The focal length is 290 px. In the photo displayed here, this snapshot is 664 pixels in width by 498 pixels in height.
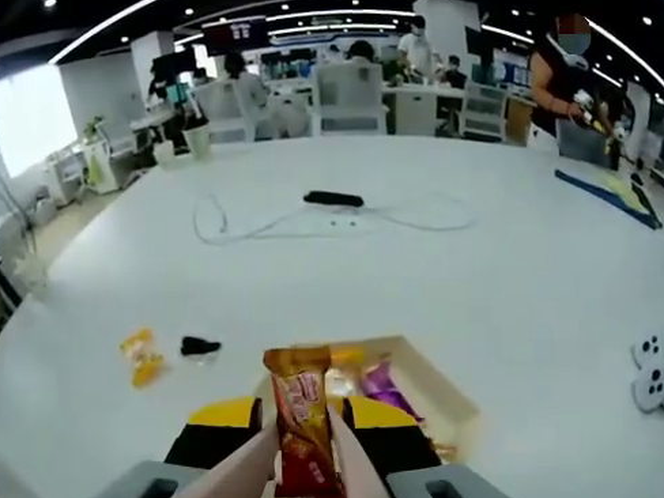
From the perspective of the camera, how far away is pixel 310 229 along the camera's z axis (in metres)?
0.484

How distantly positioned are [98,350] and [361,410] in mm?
390

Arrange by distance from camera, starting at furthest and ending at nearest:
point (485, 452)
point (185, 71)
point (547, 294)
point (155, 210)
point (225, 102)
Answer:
point (185, 71) > point (225, 102) > point (155, 210) > point (547, 294) > point (485, 452)

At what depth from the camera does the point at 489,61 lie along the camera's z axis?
280.0 cm

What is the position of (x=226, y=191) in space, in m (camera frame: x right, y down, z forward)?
(-0.248, -0.140, 0.643)

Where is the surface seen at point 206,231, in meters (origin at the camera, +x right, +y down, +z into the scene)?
(-0.233, -0.034, 0.501)

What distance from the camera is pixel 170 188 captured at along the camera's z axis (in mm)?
709

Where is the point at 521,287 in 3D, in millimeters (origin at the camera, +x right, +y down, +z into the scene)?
(275, 51, 348)

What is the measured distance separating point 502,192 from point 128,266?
31.71 inches

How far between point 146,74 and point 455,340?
6.494m

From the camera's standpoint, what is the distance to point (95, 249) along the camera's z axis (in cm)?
48.8

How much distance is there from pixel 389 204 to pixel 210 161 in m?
0.638

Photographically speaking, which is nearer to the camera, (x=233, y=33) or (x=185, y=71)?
(x=233, y=33)

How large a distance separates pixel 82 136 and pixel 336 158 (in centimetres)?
517.1

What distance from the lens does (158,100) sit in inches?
126.83

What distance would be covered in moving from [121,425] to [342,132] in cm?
191.6

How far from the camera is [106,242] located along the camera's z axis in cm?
50.5

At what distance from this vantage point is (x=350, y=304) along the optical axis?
34.6 centimetres

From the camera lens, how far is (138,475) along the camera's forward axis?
4.0 cm

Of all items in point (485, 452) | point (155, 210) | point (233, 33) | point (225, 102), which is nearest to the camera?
point (485, 452)

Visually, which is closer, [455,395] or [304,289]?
[455,395]

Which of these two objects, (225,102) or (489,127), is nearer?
(225,102)

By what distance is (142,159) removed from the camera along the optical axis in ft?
10.256
